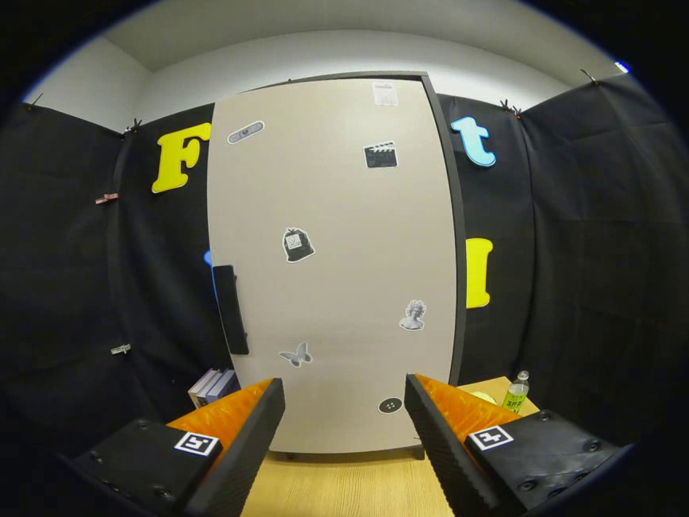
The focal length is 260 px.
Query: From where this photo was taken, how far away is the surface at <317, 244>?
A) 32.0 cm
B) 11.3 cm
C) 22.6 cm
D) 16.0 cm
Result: A
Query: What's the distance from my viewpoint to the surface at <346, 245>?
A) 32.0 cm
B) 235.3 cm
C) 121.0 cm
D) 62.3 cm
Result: A
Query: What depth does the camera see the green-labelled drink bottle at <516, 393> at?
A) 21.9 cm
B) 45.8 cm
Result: B
